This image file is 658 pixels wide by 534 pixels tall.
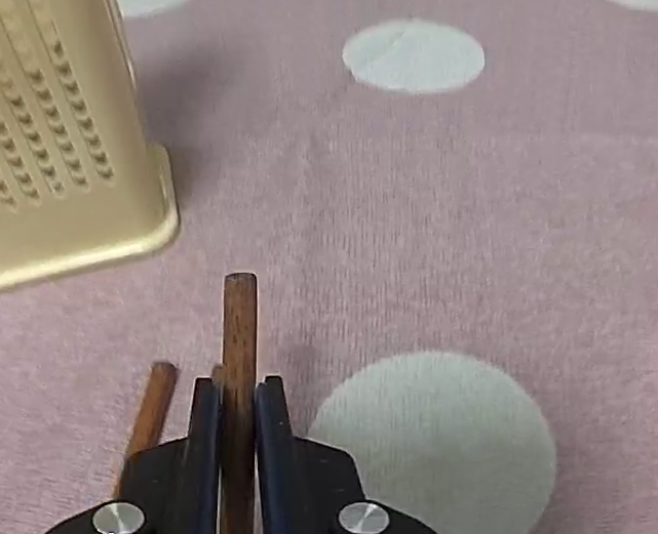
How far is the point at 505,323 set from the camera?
19.6 centimetres

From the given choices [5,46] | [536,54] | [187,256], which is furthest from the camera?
[536,54]

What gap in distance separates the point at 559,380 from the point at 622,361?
0.076 feet

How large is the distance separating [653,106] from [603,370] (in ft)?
0.49

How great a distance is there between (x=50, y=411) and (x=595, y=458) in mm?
166

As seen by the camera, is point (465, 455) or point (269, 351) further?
point (269, 351)

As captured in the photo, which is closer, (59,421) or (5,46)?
(5,46)

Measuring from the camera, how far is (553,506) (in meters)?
0.16

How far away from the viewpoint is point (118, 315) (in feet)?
0.68

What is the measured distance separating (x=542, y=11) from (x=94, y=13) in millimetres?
260

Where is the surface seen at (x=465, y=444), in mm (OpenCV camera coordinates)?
(39, 50, 171)

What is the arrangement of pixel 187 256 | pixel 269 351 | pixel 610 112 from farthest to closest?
1. pixel 610 112
2. pixel 187 256
3. pixel 269 351

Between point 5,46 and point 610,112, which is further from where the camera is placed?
point 610,112

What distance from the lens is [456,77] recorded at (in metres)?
0.28

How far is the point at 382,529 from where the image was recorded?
0.242ft

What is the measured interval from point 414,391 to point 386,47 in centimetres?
18.8

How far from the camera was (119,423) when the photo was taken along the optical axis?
7.08 inches

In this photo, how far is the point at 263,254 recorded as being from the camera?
0.723 feet

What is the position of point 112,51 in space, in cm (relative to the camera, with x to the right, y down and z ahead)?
(-6.2, -6.3, 16.8)

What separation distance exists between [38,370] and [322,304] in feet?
0.32

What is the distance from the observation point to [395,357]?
19.1 cm

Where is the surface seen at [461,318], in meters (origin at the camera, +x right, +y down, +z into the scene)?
(0.042, 0.016, 0.198)

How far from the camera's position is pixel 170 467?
85mm
